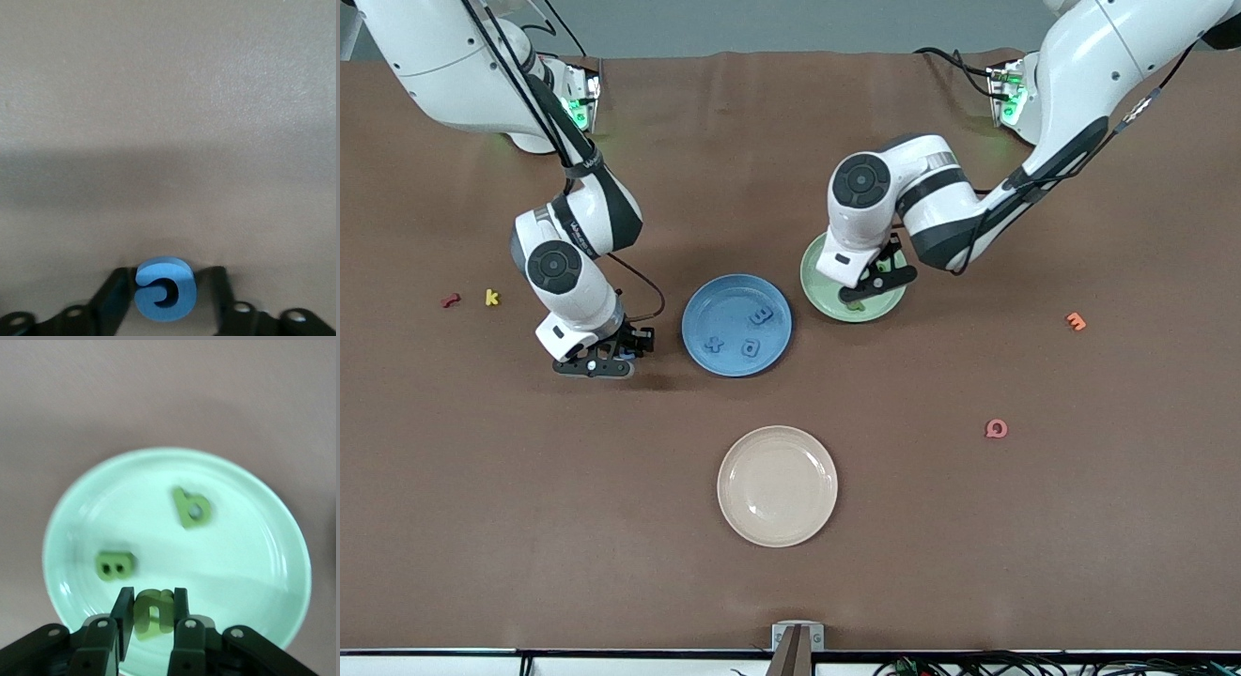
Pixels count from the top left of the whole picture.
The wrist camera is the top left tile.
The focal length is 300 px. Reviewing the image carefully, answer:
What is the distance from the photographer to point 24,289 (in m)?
0.16

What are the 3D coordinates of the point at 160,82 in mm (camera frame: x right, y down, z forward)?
(-3, -41, 142)

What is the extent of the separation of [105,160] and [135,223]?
34 mm

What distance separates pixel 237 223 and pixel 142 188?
0.05 metres

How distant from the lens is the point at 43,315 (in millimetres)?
160

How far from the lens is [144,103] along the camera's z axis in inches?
5.66

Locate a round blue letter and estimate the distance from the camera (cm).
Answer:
[163,291], 14.7 cm

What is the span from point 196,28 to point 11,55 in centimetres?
8.8

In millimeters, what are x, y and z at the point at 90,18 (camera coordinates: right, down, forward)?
(-36, -69, 141)

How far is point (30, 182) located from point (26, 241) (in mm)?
31

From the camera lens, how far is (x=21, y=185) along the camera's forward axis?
0.499 feet

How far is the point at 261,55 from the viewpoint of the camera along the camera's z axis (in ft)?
0.45

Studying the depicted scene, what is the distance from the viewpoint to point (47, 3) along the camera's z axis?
0.14 m

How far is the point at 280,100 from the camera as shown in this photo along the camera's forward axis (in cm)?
14.0

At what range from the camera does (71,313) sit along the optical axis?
0.12 m
